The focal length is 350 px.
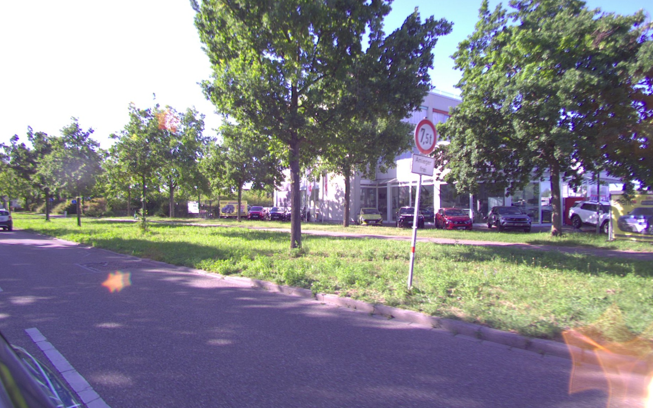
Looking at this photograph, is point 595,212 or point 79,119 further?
point 79,119

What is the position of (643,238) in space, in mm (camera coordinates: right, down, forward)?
(11898, 1264, 13308)

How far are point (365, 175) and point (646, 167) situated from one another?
16085 millimetres

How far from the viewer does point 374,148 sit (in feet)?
37.6

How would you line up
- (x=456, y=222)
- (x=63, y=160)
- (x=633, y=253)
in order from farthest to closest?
1. (x=63, y=160)
2. (x=456, y=222)
3. (x=633, y=253)

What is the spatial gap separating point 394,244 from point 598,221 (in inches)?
571

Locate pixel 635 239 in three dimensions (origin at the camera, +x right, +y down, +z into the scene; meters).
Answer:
(11.83, 1.33, 13.54)

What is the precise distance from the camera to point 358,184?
31080 mm

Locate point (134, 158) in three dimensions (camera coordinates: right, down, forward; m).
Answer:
(-9.25, -2.15, 16.83)

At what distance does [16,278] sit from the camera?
25.4ft

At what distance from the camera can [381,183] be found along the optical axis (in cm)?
3101

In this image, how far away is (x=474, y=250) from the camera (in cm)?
1180

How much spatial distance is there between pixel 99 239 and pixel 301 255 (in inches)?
453

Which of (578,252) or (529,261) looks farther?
(578,252)

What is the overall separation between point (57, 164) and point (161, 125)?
13.3 metres

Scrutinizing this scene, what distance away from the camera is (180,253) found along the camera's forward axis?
1160 centimetres

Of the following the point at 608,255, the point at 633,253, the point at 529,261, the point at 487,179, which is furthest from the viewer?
the point at 487,179

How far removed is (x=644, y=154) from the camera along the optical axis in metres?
13.6

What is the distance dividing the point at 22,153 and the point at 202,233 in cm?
2435

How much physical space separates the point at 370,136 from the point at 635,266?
7659 millimetres

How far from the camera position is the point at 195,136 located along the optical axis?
37013 mm

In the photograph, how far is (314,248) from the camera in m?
12.1
